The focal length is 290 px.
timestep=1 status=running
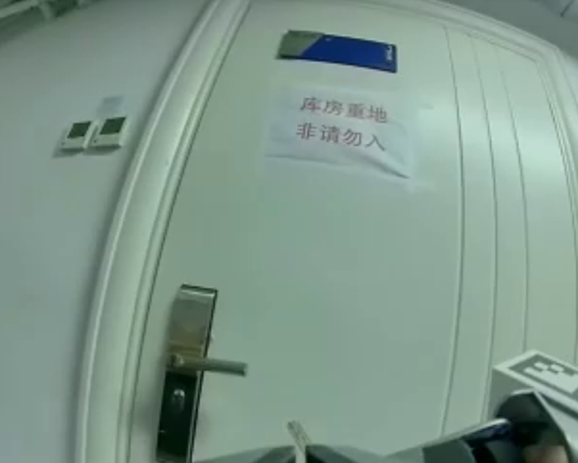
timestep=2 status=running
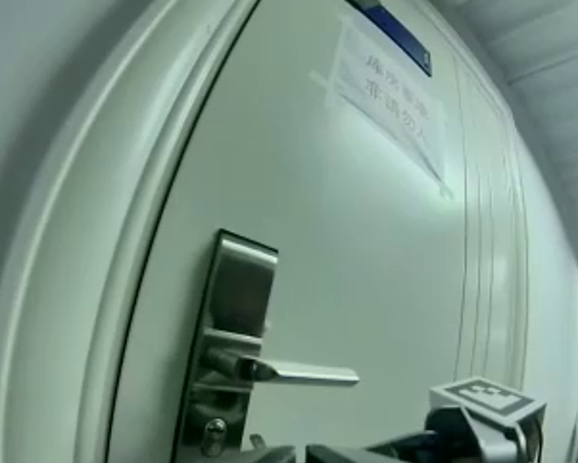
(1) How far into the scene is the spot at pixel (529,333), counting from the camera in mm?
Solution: 708
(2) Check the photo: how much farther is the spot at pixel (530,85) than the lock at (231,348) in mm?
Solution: 1067
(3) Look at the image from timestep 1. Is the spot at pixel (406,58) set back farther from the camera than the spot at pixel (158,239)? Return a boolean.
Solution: true
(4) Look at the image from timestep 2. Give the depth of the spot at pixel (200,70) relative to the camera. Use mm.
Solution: 340
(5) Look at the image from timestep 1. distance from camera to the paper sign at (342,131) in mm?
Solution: 621
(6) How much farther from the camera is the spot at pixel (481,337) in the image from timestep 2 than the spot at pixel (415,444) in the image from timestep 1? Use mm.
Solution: 177
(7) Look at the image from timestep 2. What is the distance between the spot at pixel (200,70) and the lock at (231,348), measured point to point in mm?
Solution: 323
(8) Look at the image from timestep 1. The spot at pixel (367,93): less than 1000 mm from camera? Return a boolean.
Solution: true
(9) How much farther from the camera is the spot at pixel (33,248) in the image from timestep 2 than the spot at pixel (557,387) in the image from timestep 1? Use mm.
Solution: 72
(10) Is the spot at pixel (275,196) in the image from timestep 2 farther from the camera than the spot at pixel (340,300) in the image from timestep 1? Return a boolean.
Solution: false
